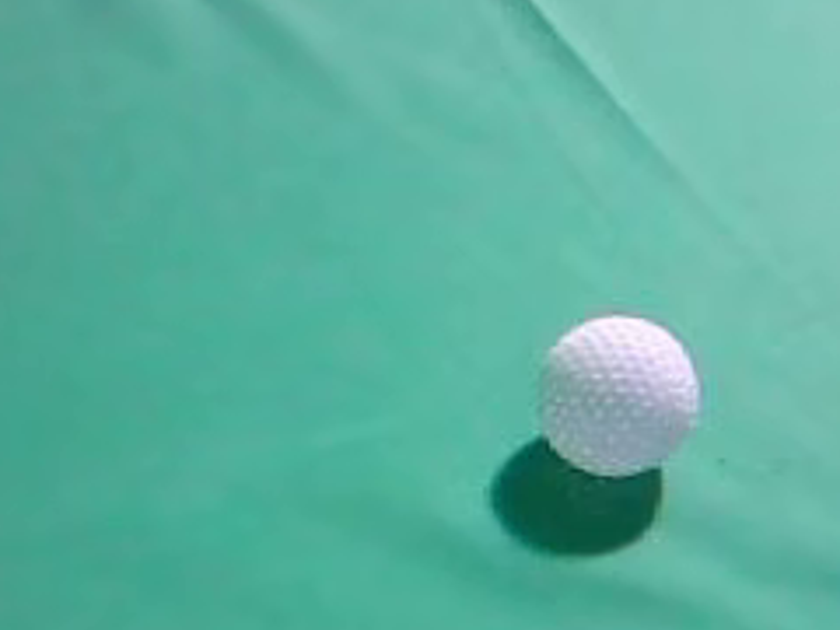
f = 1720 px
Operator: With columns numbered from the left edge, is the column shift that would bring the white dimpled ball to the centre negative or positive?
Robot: Negative.
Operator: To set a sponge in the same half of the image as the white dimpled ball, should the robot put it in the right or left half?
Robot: Right.
